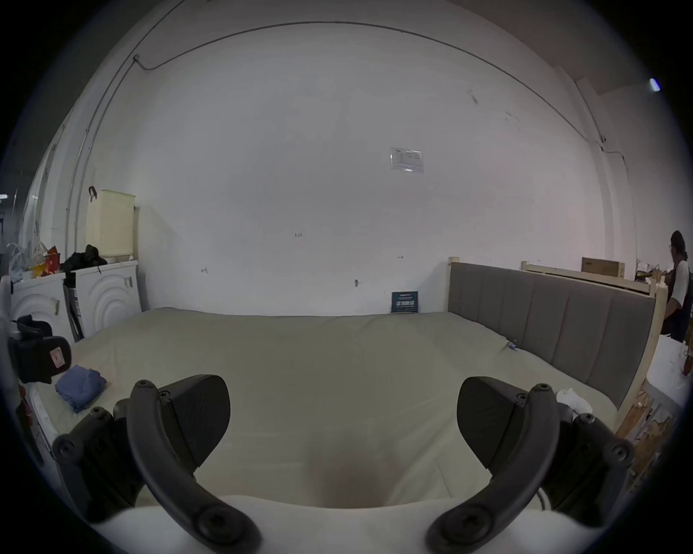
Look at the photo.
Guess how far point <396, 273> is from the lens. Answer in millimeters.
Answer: That's 1223 mm.
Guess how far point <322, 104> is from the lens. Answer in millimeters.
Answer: That's 1025 mm.
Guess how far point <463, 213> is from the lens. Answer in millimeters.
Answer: That's 1215 mm.
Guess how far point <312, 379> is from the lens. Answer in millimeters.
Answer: That's 538 mm.
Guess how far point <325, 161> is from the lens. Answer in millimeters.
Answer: That's 1091 mm.
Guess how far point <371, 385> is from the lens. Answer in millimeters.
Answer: That's 509 mm.
